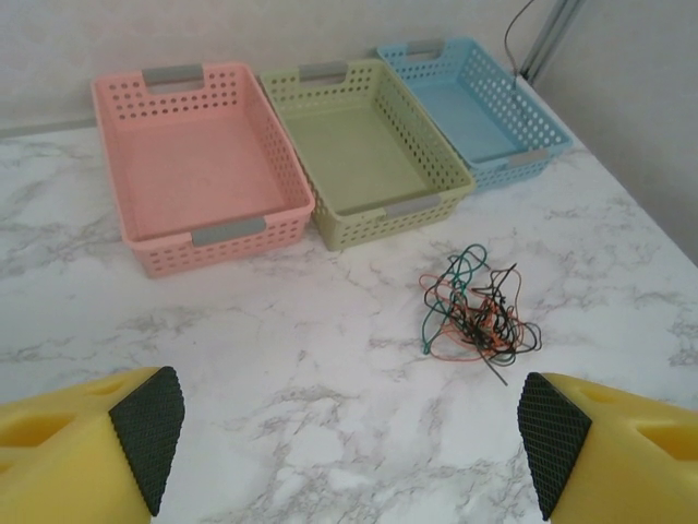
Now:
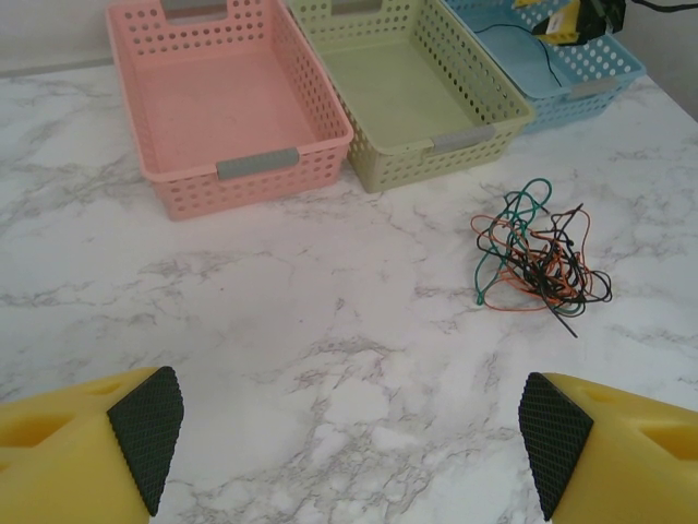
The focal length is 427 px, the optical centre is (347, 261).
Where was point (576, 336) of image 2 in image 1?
[506, 384]
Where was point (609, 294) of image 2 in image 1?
[537, 343]
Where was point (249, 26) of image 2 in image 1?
[223, 95]
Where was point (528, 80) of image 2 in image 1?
[475, 143]
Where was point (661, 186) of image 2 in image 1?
[588, 242]
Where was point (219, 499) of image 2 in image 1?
out of view
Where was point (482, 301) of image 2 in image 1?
[428, 351]
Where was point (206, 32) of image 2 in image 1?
[184, 100]
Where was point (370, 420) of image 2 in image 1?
[326, 463]
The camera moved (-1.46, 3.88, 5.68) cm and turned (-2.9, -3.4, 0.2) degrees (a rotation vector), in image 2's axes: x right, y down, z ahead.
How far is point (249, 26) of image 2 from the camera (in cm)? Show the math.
Same point in image 1: (223, 95)
Lens distortion: small
With the camera's turn undone = (223, 95) rotated by (2.9, 3.4, -0.2) degrees = (247, 73)
Shift in y = 73 - 26 = 47 px
Pixels from centre = 73 - 261 = -188 px
Depth = (focal length * move down - pixels from centre * move ahead) / shift = (427 * 3.88 - (-188) * 5.68) / 47 = (1656.76 - (-1067.84)) / 47 = 2724.6 / 47 = 58.0 cm
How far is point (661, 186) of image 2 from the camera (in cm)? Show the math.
Same point in image 1: (588, 242)
Lens distortion: small
With the camera's turn undone = (588, 242) rotated by (2.9, 3.4, -0.2) degrees = (623, 218)
Shift in x = 623 - 661 = -38 px
Pixels from centre = 623 - 347 = 276 px
Depth = (focal length * move right - pixels from centre * move ahead) / shift = (427 * (-1.46) - 276 * 5.68) / (-38) = (-623.42 - 1567.68) / (-38) = -2191.1 / (-38) = 57.7 cm
